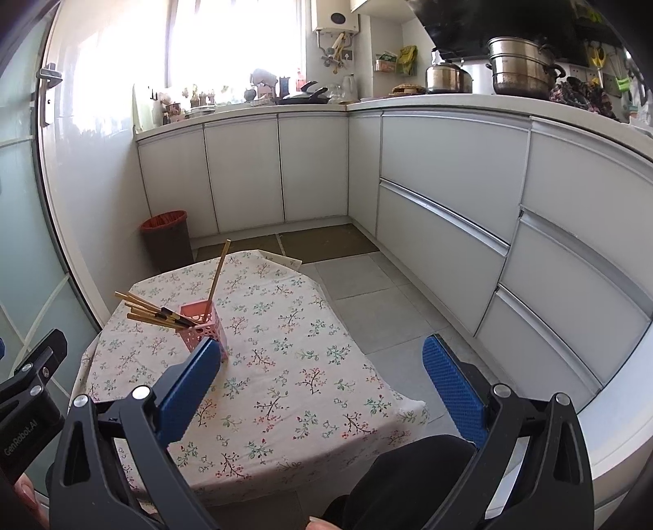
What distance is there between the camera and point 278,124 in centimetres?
117.8

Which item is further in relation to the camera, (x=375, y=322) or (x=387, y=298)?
(x=387, y=298)

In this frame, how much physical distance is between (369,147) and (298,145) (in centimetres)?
40.4

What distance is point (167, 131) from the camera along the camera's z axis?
1.00m

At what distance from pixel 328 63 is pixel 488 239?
5.837ft

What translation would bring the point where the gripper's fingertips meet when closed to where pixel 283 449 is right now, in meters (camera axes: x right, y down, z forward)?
(-0.060, 0.232, 0.172)

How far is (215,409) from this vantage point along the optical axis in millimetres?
354

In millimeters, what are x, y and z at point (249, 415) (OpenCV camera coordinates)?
(-119, 239, 351)

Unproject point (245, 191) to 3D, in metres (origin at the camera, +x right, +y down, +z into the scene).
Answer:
(-0.431, -0.439, 1.329)

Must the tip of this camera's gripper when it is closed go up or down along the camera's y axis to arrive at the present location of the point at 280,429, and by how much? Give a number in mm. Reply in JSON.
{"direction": "down", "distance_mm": 213}

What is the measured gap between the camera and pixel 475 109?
18.90 inches

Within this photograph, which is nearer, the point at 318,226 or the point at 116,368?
the point at 116,368

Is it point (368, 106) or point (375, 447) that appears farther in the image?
point (368, 106)

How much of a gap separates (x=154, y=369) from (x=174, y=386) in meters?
0.48

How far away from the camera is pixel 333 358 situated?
0.46 metres

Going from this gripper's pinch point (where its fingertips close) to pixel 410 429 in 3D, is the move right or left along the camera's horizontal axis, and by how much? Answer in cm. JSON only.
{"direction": "right", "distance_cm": 15.3}

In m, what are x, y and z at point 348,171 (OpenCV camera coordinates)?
(0.156, -0.595, 1.433)

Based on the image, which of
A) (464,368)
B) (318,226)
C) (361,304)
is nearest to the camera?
(464,368)

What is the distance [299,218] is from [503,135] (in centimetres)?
123.7

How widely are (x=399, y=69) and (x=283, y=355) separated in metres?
1.82

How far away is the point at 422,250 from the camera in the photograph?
910 mm

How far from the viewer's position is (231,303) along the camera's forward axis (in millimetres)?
597

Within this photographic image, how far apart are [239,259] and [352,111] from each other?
1.04 metres

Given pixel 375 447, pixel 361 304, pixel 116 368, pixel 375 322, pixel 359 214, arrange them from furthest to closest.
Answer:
pixel 359 214, pixel 361 304, pixel 375 322, pixel 116 368, pixel 375 447

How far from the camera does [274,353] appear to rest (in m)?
0.47

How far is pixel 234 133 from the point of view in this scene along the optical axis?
1.14m

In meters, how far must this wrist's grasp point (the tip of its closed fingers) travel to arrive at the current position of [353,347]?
0.37
